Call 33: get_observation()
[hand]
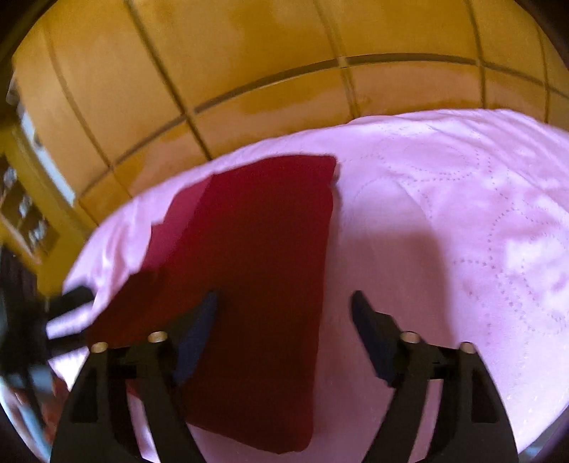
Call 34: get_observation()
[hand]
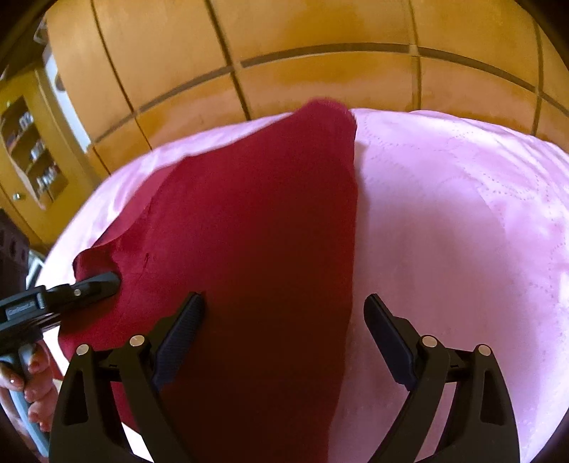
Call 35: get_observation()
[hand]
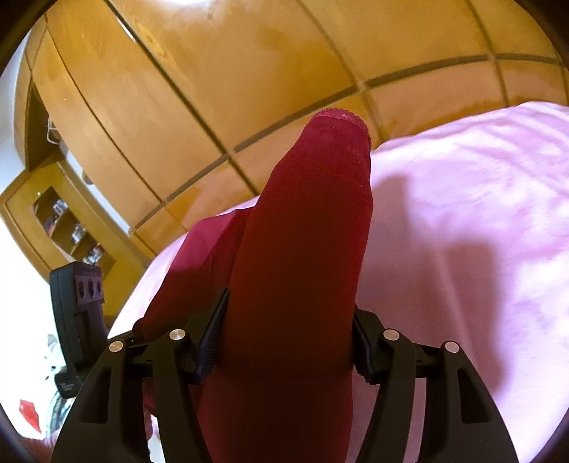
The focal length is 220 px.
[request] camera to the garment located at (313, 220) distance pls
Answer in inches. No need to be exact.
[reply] 4 inches
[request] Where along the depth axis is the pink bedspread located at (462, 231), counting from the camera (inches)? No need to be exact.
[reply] 7 inches
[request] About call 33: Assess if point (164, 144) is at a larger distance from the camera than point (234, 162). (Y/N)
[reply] Y
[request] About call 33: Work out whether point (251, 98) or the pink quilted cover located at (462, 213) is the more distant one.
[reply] point (251, 98)
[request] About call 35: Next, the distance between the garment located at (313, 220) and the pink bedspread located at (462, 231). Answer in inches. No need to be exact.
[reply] 8 inches
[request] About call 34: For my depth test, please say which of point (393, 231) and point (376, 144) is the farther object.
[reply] point (376, 144)
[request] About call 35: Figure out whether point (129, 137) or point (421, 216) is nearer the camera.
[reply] point (421, 216)
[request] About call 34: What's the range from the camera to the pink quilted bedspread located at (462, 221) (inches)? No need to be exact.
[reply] 6 inches
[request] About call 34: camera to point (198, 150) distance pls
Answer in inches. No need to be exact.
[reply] 16 inches
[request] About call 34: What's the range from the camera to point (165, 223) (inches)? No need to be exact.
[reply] 7 inches
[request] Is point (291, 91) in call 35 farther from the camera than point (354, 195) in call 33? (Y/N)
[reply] Y
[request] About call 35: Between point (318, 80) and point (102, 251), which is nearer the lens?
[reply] point (318, 80)
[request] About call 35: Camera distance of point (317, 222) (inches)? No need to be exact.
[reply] 4 inches
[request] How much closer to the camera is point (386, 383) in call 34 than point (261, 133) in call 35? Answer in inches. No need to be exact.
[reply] 17 inches
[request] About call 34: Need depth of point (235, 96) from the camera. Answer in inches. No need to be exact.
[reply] 18 inches
